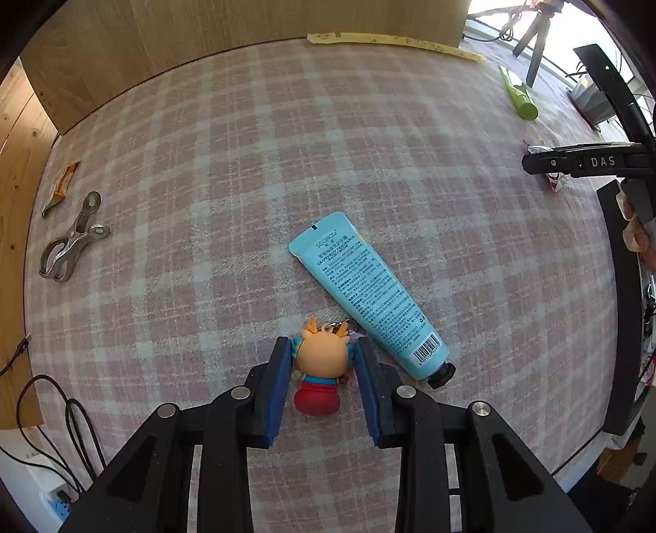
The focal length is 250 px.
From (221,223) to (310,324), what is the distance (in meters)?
0.076

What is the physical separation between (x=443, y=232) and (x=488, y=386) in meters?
0.102

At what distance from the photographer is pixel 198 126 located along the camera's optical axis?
146 mm

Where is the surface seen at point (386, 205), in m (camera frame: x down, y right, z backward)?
(-0.044, 0.036, -0.140)

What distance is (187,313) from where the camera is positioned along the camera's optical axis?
124mm

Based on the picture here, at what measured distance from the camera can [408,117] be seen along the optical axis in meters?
0.153

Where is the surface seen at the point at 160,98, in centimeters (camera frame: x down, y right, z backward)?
(-17.2, -15.6, -15.1)

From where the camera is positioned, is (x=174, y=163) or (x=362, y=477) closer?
(x=362, y=477)

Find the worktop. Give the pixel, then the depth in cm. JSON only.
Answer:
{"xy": [245, 172], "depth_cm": 14.0}

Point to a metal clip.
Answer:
(69, 248)

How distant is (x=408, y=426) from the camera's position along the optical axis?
6.8 centimetres

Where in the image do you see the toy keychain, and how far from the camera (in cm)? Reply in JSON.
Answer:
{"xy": [322, 369], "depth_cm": 11.2}

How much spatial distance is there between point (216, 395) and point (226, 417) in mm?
62

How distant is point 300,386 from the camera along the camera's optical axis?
117 millimetres

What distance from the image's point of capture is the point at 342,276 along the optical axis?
0.124 meters

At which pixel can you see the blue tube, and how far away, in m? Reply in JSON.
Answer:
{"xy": [366, 293], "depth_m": 0.123}

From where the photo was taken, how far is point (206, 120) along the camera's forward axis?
0.484ft

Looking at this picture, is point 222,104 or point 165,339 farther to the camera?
point 222,104

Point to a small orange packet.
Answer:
(61, 189)

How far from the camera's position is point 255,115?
0.149 meters

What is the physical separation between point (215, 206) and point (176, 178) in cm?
4.4

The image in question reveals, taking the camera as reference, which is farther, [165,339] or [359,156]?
[359,156]
